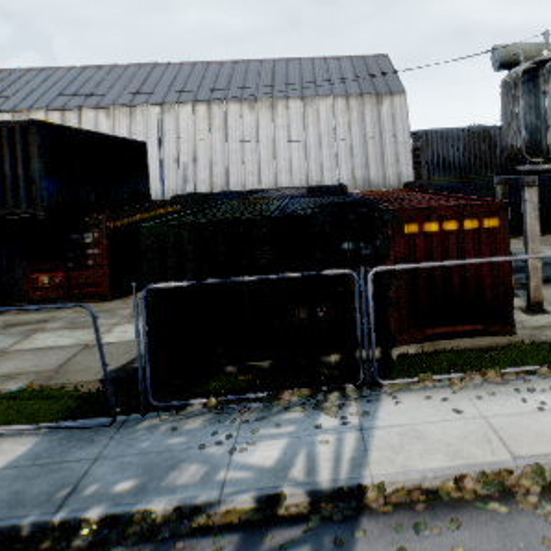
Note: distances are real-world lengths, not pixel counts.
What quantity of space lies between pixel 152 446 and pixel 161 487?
131 cm

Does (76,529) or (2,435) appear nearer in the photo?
(76,529)

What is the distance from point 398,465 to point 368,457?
18.2 inches

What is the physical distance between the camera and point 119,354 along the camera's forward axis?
583 inches

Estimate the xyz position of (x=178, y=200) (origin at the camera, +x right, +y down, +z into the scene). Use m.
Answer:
(-4.81, -4.18, 31.99)

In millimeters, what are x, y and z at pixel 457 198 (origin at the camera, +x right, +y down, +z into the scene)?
(5266, -2244, 16218)

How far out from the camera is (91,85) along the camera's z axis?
6102cm

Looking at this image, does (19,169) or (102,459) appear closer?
(102,459)

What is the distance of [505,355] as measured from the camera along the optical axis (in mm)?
11489

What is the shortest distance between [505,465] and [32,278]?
1759 centimetres

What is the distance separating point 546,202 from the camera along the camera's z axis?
28359 mm

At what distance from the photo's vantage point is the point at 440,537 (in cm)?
676

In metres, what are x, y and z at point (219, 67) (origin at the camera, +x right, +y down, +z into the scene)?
(-5.84, -22.90, 63.45)

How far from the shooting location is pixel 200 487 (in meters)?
8.20

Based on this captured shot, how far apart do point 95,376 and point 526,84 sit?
12.7m

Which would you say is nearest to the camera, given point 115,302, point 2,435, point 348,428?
point 348,428

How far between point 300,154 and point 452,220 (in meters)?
43.5

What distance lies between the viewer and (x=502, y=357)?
444 inches

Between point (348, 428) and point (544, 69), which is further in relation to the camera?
point (544, 69)

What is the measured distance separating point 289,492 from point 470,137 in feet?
88.5

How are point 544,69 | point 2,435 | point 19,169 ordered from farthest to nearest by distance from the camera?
point 19,169
point 544,69
point 2,435

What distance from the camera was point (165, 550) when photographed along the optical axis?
7.37 meters

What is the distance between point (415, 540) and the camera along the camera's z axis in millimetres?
6778
